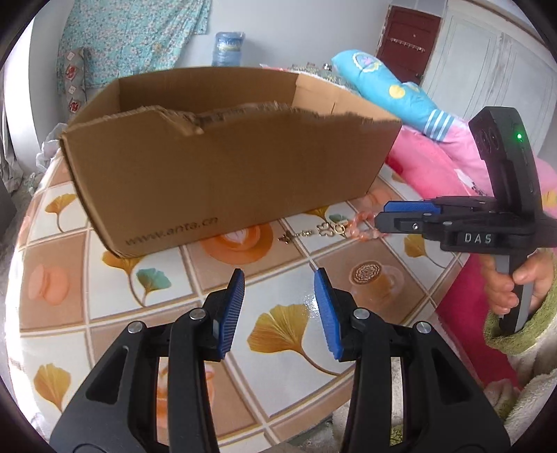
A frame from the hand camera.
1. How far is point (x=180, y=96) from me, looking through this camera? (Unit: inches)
About 9.7 inches
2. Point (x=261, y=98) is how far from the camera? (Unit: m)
About 0.315 metres
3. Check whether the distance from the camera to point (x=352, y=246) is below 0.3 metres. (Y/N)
Y
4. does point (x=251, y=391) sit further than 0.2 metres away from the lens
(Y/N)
N
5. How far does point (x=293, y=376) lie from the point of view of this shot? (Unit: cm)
About 11.2 centimetres
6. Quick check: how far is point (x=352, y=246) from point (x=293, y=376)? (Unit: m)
About 0.135 metres
